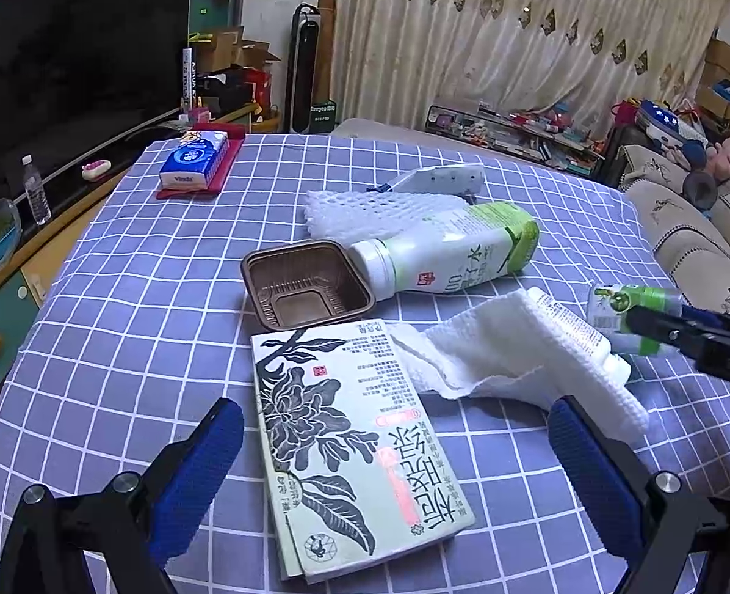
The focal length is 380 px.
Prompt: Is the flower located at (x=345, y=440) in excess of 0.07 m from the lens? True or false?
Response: true

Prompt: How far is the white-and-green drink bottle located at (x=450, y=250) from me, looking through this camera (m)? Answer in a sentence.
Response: The white-and-green drink bottle located at (x=450, y=250) has a depth from the camera of 0.239 m.

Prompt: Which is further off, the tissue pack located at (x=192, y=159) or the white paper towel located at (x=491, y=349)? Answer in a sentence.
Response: Between the tissue pack located at (x=192, y=159) and the white paper towel located at (x=491, y=349), the more distant from the lens is the tissue pack.

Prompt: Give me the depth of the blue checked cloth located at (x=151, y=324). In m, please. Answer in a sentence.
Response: Measured from the camera, the blue checked cloth located at (x=151, y=324) is 0.215 m away.

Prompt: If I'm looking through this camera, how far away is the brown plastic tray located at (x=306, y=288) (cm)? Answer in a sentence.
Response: Seen from the camera, the brown plastic tray located at (x=306, y=288) lies at a depth of 25.2 cm.

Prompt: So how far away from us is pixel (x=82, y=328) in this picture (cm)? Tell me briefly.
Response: Pixel (x=82, y=328) sits 20.0 cm from the camera.

